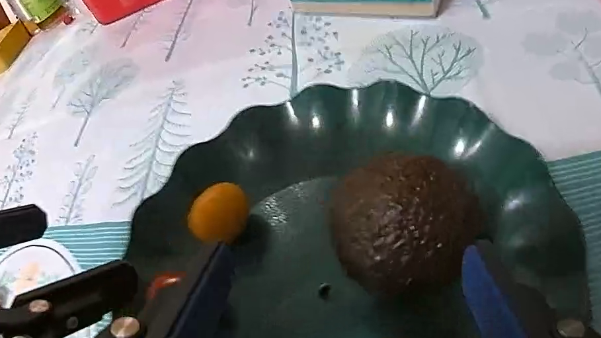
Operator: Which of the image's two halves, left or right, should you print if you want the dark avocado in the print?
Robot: right
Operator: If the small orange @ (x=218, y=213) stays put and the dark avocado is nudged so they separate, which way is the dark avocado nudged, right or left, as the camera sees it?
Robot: right
